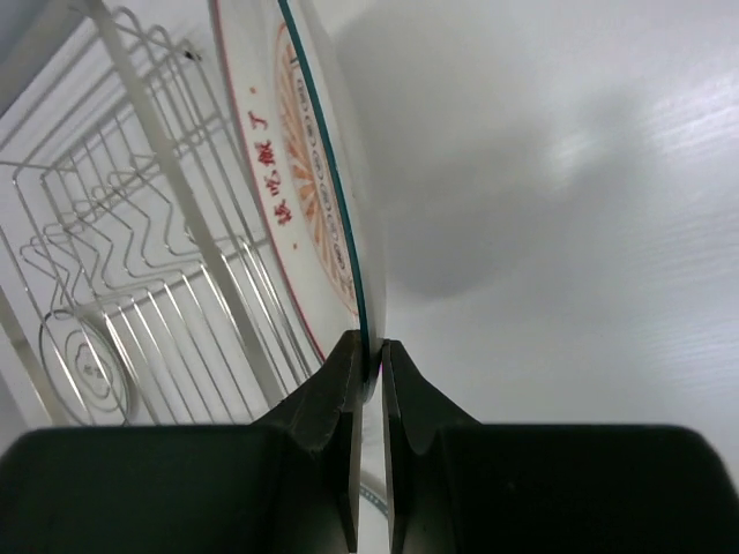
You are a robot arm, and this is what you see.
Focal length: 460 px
The spot at pixel column 370, row 463 is how far from the camera?
[1] 777 millimeters [2] 418 millimeters
=> 2
How far is the spot at pixel column 701, row 399 from the spot at pixel column 370, row 463?
[1] 927 millimeters [2] 498 millimeters [3] 268 millimeters [4] 1724 millimeters
=> 3
Please determine how far apart the spot at pixel column 626, row 182 and the spot at pixel column 551, row 87 are.
[1] 160 millimeters [2] 345 millimeters [3] 75 millimeters
=> 3
